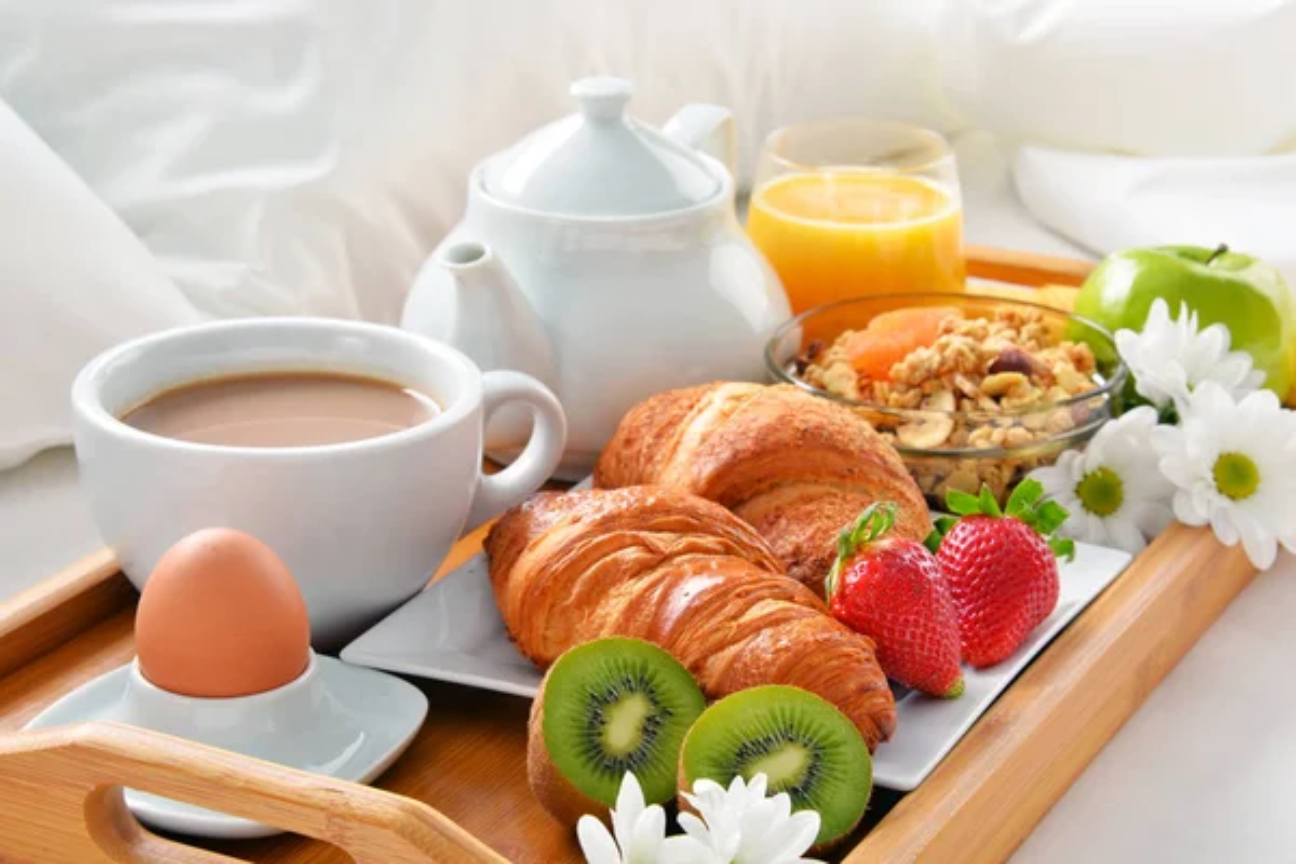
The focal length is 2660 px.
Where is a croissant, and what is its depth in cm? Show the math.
Pixel: (677, 595)
Edge pixels: (491, 530), (884, 677)
Size in pixels = sqrt((884 - 491)^2 + (677 - 530)^2) = 420 px
True size ≈ 11.5 cm
Distance = focal length * true size / size in pixels = 2660 * 11.5 / 420 = 72.8 cm
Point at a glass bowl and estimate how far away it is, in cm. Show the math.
Pixel: (955, 398)
Edge pixels: (765, 359), (1115, 411)
Size in pixels = sqrt((1115 - 765)^2 + (411 - 359)^2) = 354 px
True size ≈ 11.7 cm
Distance = focal length * true size / size in pixels = 2660 * 11.7 / 354 = 87.9 cm
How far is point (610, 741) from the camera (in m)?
0.68
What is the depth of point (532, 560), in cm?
75.0
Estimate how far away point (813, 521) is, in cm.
79.5
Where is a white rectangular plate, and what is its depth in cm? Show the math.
Pixel: (497, 666)
Edge pixels: (348, 646), (1016, 672)
Size in pixels = sqrt((1016 - 348)^2 + (672 - 646)^2) = 669 px
True size ≈ 19.1 cm
Distance = focal length * true size / size in pixels = 2660 * 19.1 / 669 = 75.9 cm
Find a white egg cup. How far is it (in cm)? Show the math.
Pixel: (260, 726)
Edge pixels: (27, 726), (424, 718)
Size in pixels = sqrt((424 - 27)^2 + (726 - 718)^2) = 397 px
True size ≈ 10.6 cm
Distance = focal length * true size / size in pixels = 2660 * 10.6 / 397 = 71.0 cm
